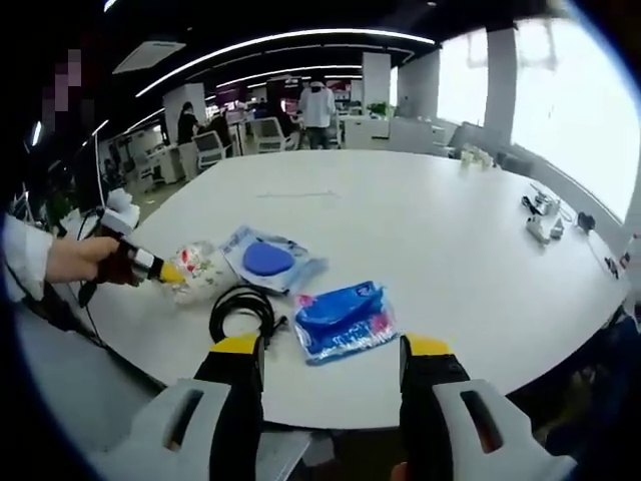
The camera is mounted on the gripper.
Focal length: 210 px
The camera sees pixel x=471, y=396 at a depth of 0.05 metres.
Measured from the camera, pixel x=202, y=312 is 0.30 metres away.
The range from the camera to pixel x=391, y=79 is 4.10 metres.
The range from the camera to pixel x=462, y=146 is 1.72 metres.
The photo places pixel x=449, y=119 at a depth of 2.94 metres.
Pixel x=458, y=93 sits 2.41 metres from the camera.
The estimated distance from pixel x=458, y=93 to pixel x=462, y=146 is 1.86 metres.
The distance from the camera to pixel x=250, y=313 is 0.30 metres.
